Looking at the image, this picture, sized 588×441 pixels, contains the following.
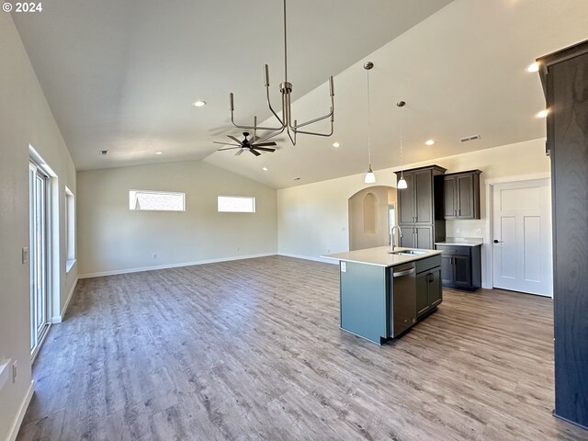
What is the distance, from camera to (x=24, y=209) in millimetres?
1940

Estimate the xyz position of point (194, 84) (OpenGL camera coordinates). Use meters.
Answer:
(-1.14, 1.55, -2.91)

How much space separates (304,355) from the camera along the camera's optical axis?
2.62 m

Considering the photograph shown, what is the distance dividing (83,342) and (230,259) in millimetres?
6004

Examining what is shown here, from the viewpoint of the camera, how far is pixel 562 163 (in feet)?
5.63

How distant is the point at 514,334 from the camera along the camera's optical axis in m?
2.97

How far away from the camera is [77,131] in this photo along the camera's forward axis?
371 cm

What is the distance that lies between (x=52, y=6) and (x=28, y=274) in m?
1.92

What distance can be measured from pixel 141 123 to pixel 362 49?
324 cm

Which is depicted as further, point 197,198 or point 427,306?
point 197,198

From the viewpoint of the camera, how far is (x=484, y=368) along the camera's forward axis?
7.62 ft

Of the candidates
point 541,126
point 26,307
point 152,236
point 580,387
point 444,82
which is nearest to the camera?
point 580,387

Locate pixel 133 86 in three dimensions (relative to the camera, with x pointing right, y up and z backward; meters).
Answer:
(-1.70, 1.42, -2.70)

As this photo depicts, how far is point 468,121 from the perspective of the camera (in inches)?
162

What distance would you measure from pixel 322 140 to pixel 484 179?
328cm

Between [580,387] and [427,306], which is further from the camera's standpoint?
[427,306]

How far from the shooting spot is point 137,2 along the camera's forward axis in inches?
65.1

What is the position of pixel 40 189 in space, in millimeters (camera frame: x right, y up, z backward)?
(-3253, 396, -3273)

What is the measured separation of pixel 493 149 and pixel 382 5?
13.3 feet

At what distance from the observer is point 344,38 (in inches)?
101

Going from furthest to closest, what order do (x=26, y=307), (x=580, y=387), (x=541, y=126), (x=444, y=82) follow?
1. (x=541, y=126)
2. (x=444, y=82)
3. (x=26, y=307)
4. (x=580, y=387)

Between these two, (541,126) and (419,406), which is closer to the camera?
(419,406)

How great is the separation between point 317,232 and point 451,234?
4213 mm
